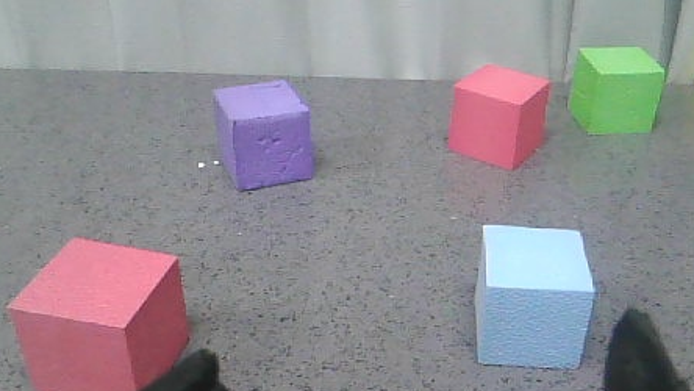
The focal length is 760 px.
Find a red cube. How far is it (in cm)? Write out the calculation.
Pixel: (100, 324)
Edges: (8, 308), (186, 339)
Span in pixels = √((186 − 8)² + (339 − 308)²) = 181 px
Physical span ≈ 9.3 cm
Distance from the camera = focal length × physical span ÷ span in pixels = 760 × 9.3 ÷ 181 = 39.0 cm
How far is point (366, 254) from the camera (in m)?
0.529
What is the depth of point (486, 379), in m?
0.437
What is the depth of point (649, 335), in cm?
10.5
